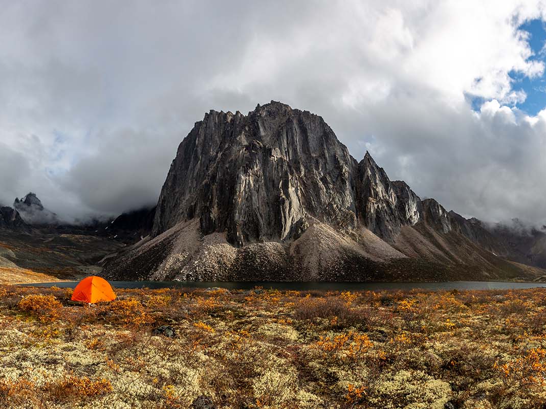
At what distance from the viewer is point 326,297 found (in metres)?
33.9

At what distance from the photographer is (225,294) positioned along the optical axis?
3560 cm

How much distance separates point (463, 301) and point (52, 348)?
3214cm

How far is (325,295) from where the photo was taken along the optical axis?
36940mm

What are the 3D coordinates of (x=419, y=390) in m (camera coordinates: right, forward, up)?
(5.64, 11.09, -7.19)

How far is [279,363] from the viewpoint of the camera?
1377cm

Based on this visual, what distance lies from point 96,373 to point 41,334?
7.50 meters

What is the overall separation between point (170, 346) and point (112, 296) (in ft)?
51.3

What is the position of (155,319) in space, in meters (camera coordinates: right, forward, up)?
(-7.63, 21.83, -7.88)

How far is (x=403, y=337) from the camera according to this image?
16.3 metres

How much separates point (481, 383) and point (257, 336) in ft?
37.4

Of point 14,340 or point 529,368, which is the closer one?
point 529,368

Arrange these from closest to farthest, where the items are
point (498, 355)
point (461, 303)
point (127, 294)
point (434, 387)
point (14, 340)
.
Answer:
point (434, 387), point (498, 355), point (14, 340), point (461, 303), point (127, 294)

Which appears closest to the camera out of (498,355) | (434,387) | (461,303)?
(434,387)

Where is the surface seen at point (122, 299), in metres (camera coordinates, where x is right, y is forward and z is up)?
(-13.28, 29.77, -8.80)

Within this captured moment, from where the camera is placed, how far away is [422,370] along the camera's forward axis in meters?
12.6

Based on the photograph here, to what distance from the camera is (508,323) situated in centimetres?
1880

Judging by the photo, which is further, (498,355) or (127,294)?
(127,294)

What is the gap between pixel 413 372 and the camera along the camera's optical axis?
489 inches

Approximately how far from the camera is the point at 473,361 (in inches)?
509

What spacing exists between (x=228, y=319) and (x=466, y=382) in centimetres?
1551

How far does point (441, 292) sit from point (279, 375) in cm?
3297

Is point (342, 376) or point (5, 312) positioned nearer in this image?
point (342, 376)
